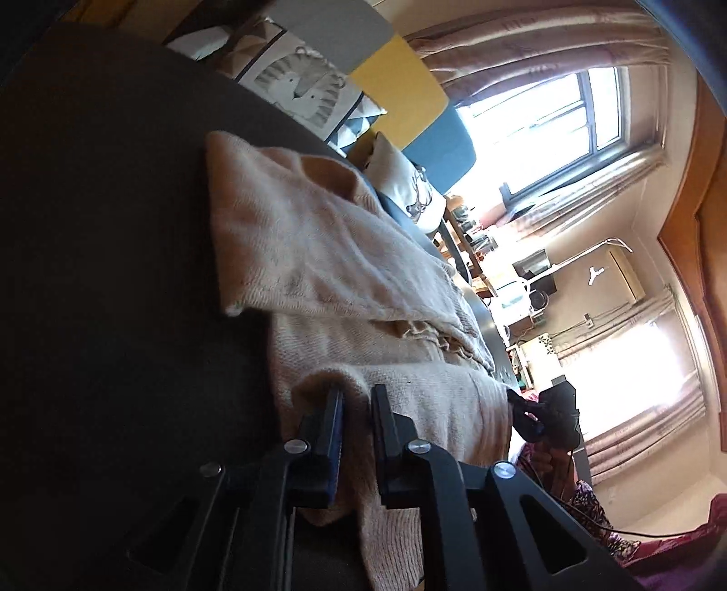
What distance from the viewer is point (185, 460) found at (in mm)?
82

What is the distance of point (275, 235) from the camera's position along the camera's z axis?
0.495 ft

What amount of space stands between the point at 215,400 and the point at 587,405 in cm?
361.9

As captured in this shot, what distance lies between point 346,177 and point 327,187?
0.074 feet

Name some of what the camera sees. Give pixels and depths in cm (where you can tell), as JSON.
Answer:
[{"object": "beige knit sweater", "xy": [345, 282], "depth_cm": 18.7}, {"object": "bright window", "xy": [545, 127]}, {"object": "dark tabletop", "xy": [113, 227]}]

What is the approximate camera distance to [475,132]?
48.04 inches

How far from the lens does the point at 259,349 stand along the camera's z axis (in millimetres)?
138

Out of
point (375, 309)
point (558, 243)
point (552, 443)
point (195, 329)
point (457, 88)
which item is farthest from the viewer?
point (558, 243)

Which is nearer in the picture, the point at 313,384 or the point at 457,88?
the point at 313,384

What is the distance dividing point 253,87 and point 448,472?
0.79m

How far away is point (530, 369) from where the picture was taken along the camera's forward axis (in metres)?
2.77

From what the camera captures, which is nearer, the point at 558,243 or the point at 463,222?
the point at 463,222

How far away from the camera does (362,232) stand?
0.24 meters

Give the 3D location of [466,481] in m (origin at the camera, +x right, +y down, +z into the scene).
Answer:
(0.033, 0.049, 0.069)

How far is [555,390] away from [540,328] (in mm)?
3086

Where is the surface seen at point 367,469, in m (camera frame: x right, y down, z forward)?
(0.004, 0.067, 0.110)

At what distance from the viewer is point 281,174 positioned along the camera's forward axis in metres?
0.20

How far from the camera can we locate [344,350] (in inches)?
6.71
